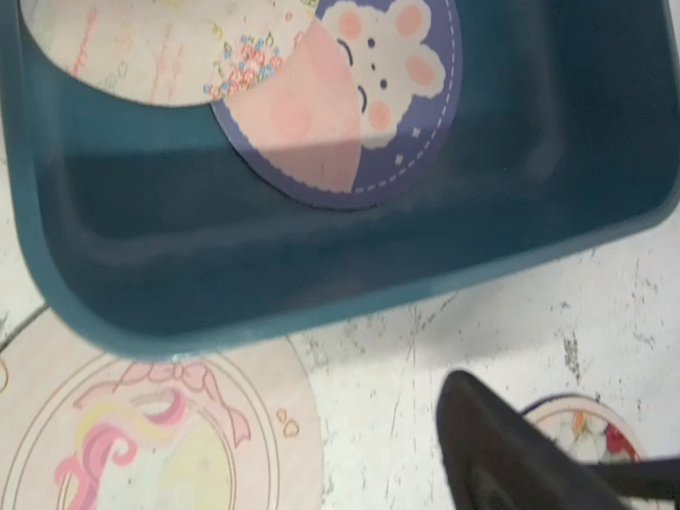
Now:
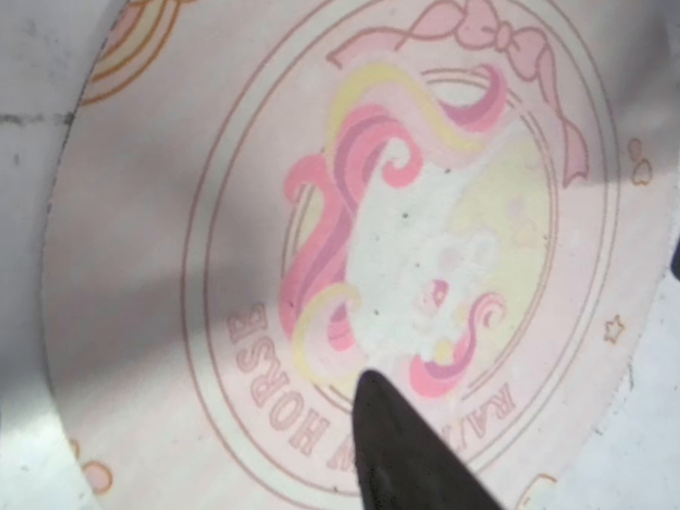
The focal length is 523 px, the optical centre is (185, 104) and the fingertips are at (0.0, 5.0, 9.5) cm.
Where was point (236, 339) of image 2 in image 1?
out of view
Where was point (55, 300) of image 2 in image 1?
out of view
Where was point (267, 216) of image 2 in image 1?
[45, 495]
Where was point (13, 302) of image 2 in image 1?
out of view
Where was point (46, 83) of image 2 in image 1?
out of view
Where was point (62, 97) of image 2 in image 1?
out of view
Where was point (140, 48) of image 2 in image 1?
out of view
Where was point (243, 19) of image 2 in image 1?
[25, 396]
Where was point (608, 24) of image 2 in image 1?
[246, 351]
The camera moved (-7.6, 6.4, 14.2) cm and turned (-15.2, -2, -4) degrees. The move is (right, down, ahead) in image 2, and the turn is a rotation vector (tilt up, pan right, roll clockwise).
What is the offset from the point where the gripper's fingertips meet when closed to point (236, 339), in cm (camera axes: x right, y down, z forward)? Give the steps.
In image 1: out of view, so can't triangulate
Depth by eye ≈ 11.2 cm
Right of the camera ≈ 1.1 cm
Down from the camera ≈ 4.7 cm
From the fingertips = (right, down, depth) − fingertips = (1.1, 4.7, 11.2) − (0.0, 5.0, 9.5) = (1.1, -0.3, 1.7) cm
Would the fingertips close on that exact spot? no
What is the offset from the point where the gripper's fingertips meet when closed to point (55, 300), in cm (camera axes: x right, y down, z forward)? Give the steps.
In image 1: out of view, so can't triangulate
Depth by eye ≈ 9.8 cm
Right of the camera ≈ -2.4 cm
Down from the camera ≈ 3.4 cm
From the fingertips = (right, down, depth) − fingertips = (-2.4, 3.4, 9.8) − (0.0, 5.0, 9.5) = (-2.4, -1.6, 0.3) cm
Would the fingertips close on that exact spot? maybe
